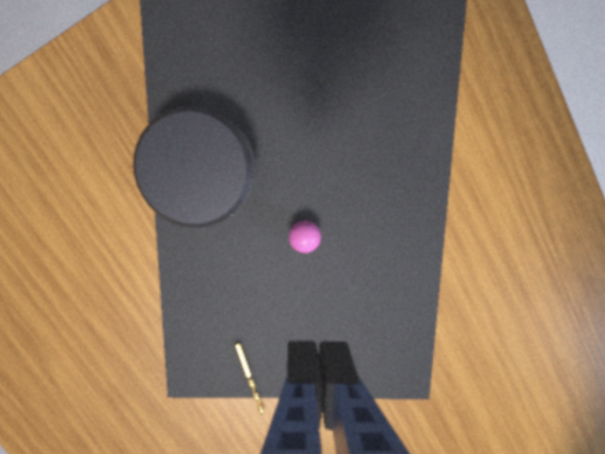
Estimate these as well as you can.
3D dist pixel <509, 427> to the ball at <304, 237>: 269 millimetres.
pixel <178, 270> depth from viewpoint: 294 millimetres.
depth reading for the ball at <304, 237>: 268 millimetres.
farther from camera (the can at <194, 167> vs pixel <514, 205>): Pixel <514, 205>.
pixel <41, 306> depth from viewpoint: 296 millimetres.
depth reading for pixel <191, 307>: 300 millimetres.
real distance pixel <7, 183> to the can at <194, 167>: 166 millimetres.
pixel <341, 190> depth value: 287 millimetres.
